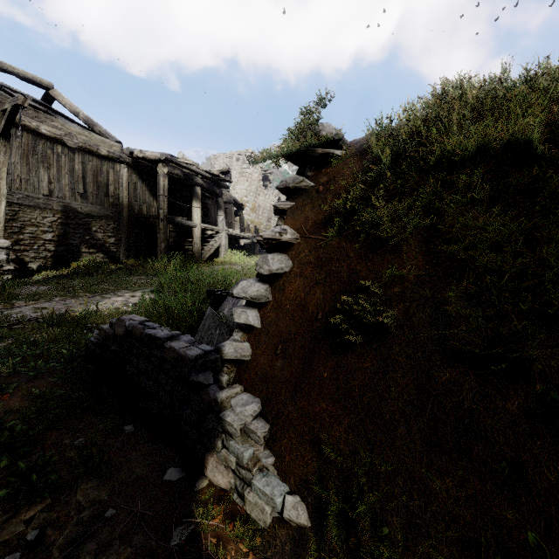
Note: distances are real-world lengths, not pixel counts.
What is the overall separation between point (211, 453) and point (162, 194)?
38.8 feet

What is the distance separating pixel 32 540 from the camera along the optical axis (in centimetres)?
169

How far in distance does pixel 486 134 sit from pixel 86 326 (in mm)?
5759

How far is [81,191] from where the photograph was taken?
10.8 m

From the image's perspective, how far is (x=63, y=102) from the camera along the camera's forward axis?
43.3 ft

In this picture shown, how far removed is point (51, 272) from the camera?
907 centimetres

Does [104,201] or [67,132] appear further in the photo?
[104,201]

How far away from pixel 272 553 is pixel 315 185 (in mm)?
2622

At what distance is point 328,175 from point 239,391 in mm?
1937

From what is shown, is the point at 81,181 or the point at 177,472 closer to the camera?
the point at 177,472

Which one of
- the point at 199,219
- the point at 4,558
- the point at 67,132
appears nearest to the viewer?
the point at 4,558

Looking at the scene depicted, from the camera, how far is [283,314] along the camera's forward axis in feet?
7.77

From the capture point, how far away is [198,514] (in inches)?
75.2

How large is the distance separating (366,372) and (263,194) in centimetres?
3099

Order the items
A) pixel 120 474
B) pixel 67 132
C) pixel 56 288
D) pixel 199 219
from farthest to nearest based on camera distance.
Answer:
pixel 199 219, pixel 67 132, pixel 56 288, pixel 120 474

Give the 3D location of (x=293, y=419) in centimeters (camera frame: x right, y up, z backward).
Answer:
(10, -101, -201)

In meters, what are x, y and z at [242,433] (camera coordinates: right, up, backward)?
(-0.28, -1.16, -2.10)

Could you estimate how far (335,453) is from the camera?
1657 mm

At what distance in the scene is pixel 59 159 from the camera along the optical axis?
1020 cm

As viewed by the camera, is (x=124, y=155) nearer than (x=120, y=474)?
No

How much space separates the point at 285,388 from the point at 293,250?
115 cm

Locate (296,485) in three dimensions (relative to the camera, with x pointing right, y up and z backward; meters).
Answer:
(0.11, -1.31, -1.78)

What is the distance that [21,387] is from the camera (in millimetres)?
3205
